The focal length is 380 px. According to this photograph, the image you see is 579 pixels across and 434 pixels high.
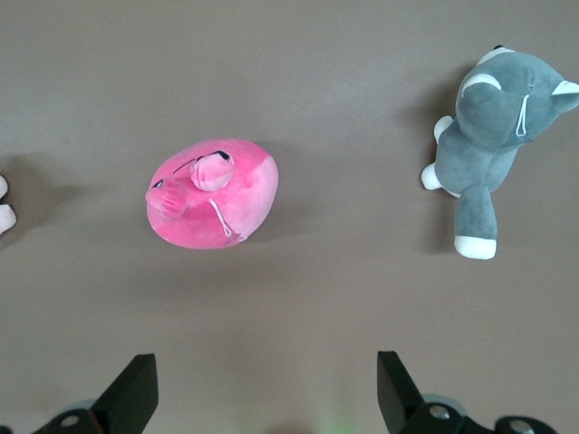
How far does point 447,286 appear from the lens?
620mm

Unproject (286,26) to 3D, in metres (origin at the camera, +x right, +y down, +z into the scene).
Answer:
(-0.004, -0.281, 0.552)

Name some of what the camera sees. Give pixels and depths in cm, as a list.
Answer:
- grey-and-white husky plush (493, 135): 44.8 cm

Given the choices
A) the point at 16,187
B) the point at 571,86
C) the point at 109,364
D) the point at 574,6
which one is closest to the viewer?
the point at 571,86

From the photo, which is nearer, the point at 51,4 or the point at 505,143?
the point at 505,143

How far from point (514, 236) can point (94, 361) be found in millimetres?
760

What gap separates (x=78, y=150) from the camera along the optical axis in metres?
0.599

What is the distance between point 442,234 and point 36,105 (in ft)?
2.220

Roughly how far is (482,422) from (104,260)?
73.3cm

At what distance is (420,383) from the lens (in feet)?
2.155

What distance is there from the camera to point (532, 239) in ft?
1.967

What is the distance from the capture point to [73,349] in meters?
0.668

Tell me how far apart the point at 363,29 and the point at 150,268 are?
0.507 m

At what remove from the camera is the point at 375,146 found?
58.0 centimetres

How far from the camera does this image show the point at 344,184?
594mm

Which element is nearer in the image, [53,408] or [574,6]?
[574,6]

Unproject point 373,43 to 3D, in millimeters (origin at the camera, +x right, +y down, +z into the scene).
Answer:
(124, -255, 552)

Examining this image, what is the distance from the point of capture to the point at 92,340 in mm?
663
